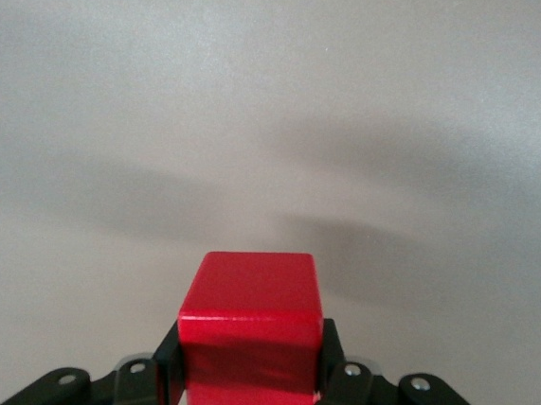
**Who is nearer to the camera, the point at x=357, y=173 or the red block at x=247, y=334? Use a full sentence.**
When the point at x=357, y=173 and the red block at x=247, y=334 are compared by distance to the camera, the closer is the red block at x=247, y=334.

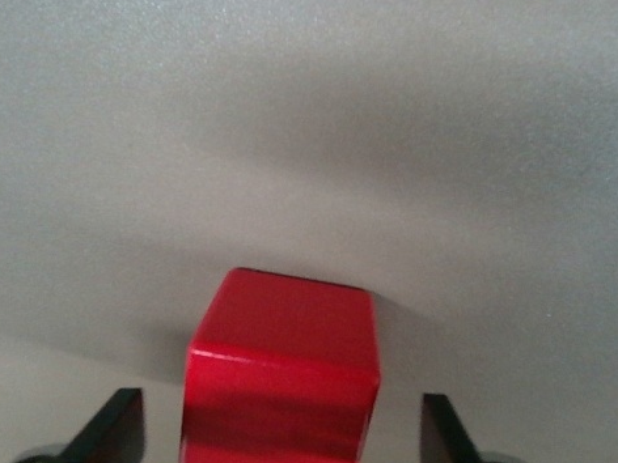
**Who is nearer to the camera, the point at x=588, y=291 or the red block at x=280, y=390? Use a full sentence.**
When the point at x=588, y=291 and the red block at x=280, y=390 are compared by distance to the camera, the closer is the red block at x=280, y=390.

